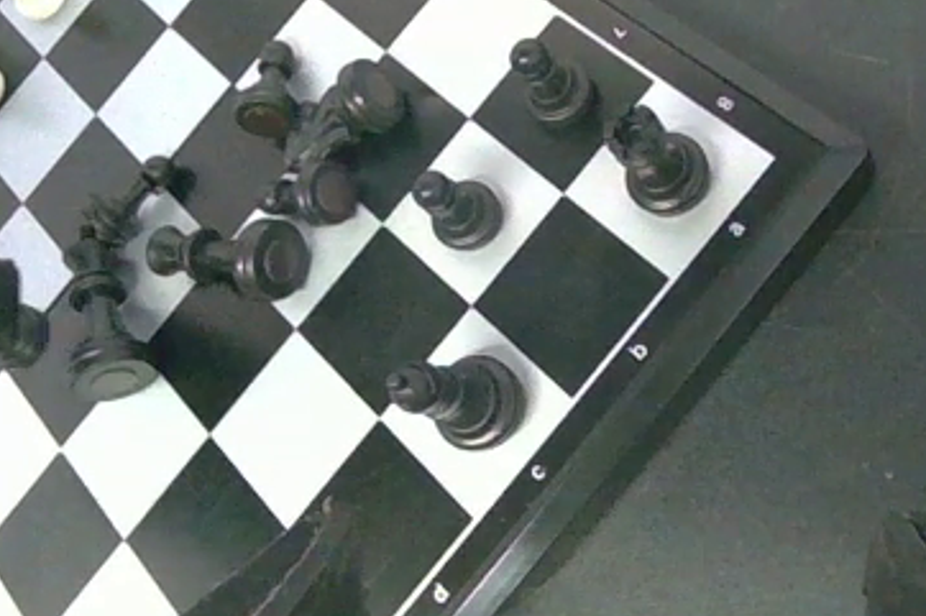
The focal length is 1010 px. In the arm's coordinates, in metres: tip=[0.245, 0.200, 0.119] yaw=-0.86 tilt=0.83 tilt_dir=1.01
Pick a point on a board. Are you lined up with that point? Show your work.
Board: at (8, 538)
Going straight down, the gripper lands at: (789, 568)
Error right in the image ≈ -0.185 m
Error up in the image ≈ 0.006 m
Image right, in the arm's axes = (cos(yaw), sin(yaw)) = (cos(-0.86), sin(-0.86)) = (0.652, -0.758)
Image up, in the arm's axes = (-sin(yaw), cos(yaw)) = (0.758, 0.652)
Move = error right × image right + error up × image up = -0.185 × (0.652, -0.758) + 0.006 × (0.758, 0.652) = (-0.116, 0.144) m
New position = tip + move = (0.245, 0.200) + (-0.116, 0.144) = (0.129, 0.344) m
Length of the move = √((-0.116)² + 0.144²) = 0.185 m
Lined up (within 0.02 m)? 0.185 ≥ 0.02, so no
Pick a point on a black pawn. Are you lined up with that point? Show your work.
Black pawn: at (474, 400)
Going straight down, the gripper lands at: (789, 568)
Error right in the image ≈ -0.057 m
Error up in the image ≈ 0.032 m
Image right, in the arm's axes = (cos(yaw), sin(yaw)) = (cos(-0.86), sin(-0.86)) = (0.652, -0.758)
Image up, in the arm's axes = (-sin(yaw), cos(yaw)) = (0.758, 0.652)
Move = error right × image right + error up × image up = -0.057 × (0.652, -0.758) + 0.032 × (0.758, 0.652) = (-0.013, 0.064) m
New position = tip + move = (0.245, 0.200) + (-0.013, 0.064) = (0.232, 0.264) m
Length of the move = √((-0.013)² + 0.064²) = 0.065 m
Lined up (within 0.02 m)? 0.065 ≥ 0.02, so no
